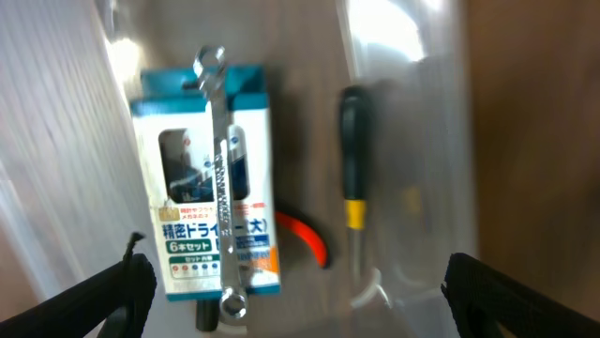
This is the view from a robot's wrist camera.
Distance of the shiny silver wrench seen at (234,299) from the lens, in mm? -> It's roughly 198mm from the lens.
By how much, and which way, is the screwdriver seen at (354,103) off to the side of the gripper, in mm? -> About 39mm to the right, I think.
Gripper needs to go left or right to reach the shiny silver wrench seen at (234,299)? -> My answer: left.
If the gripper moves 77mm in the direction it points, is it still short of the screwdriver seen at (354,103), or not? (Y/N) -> Y
